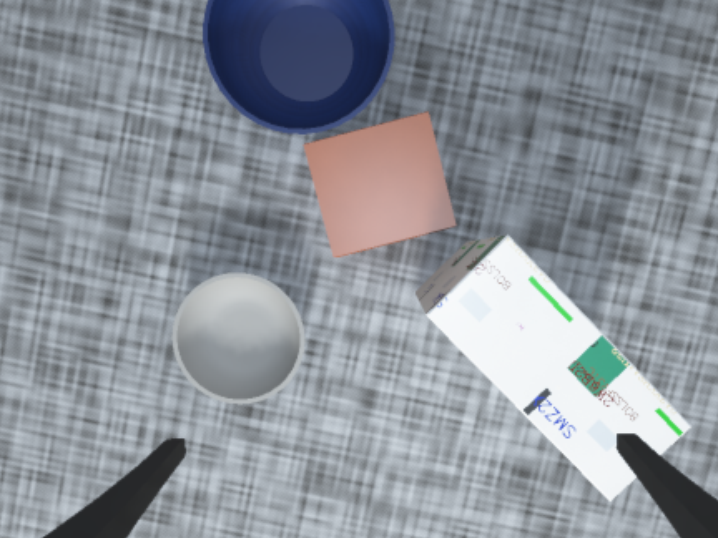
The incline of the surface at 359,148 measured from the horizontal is 0°.
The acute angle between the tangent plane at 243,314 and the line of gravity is 90°.
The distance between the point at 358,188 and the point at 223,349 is 14 cm.
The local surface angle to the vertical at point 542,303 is 90°.
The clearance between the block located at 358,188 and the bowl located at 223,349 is 4 cm.
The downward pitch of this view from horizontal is 86°.
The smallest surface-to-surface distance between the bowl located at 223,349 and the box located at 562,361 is 7 cm.
